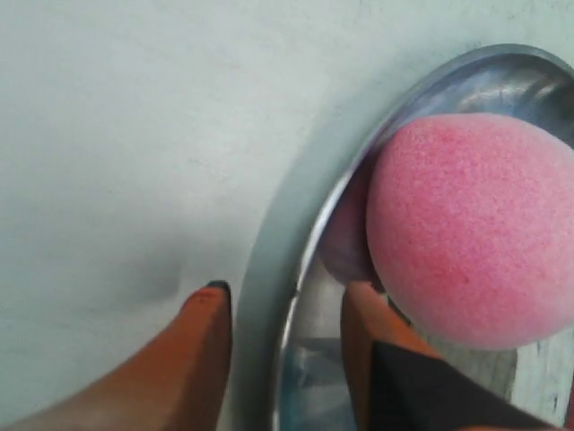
the steel plate near (309,378) observed depth (cm): 14.5
the pink ball near (475,225) observed depth (cm): 12.6
Own-frame vertical end effector shift toward the steel plate near (309,378): down
the pink ball near (475,225) in-plane end effector correction (cm; use signs: + is right and up): [5.2, 1.9]
side offset from the jaws to the steel plate near (309,378) (cm; positive means right): 0.6
